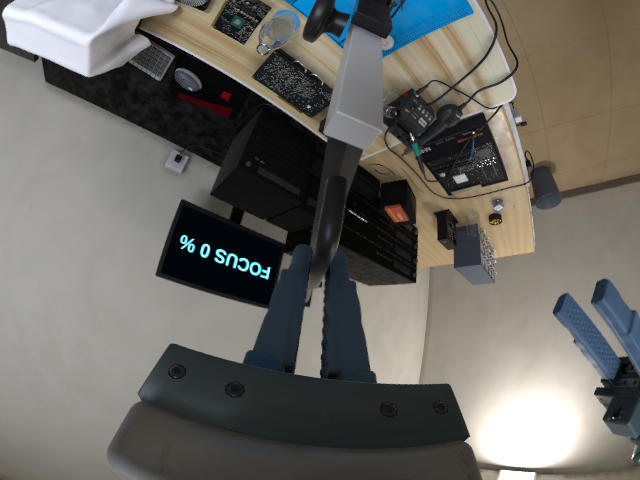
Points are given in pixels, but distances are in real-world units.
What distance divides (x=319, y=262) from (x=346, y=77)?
0.268 ft

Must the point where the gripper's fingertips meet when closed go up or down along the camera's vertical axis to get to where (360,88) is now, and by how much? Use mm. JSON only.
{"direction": "up", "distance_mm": 65}

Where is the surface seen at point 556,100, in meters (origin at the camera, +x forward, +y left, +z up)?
(0.870, -1.440, 0.849)

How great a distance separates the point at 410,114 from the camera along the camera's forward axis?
21.09 inches

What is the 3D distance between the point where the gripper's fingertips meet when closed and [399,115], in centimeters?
49.0

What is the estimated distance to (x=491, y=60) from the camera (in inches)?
14.70

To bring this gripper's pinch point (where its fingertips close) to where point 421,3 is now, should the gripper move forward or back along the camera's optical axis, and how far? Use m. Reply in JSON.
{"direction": "forward", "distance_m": 0.140}

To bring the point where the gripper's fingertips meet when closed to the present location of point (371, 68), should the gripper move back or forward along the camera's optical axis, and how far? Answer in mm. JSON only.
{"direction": "back", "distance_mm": 85}

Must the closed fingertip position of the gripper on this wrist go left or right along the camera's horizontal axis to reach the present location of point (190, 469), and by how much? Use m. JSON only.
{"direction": "left", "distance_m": 0.023}

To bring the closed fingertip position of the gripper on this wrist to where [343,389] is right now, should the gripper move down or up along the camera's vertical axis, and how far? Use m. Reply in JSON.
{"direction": "down", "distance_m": 0.024}

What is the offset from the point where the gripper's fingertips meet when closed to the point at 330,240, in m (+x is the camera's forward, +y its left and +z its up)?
(-0.063, -0.005, 0.012)

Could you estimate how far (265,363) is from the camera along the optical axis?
0.067 meters

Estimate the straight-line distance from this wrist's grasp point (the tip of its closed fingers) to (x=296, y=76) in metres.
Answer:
0.544

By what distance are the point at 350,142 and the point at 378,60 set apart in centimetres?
4.8

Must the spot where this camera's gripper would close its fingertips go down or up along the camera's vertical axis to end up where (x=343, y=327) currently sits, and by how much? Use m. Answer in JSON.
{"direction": "down", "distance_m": 0.021}

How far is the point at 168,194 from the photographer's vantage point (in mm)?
924

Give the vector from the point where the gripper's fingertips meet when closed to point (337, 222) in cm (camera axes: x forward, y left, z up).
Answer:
(-6.4, -0.8, 2.0)

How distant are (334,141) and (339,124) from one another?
2.4cm

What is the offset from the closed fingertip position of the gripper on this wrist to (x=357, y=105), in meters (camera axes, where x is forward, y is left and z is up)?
(-0.096, -0.012, 0.056)

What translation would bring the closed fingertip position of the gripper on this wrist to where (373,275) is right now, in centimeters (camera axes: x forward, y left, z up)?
(98.6, -25.1, -15.4)
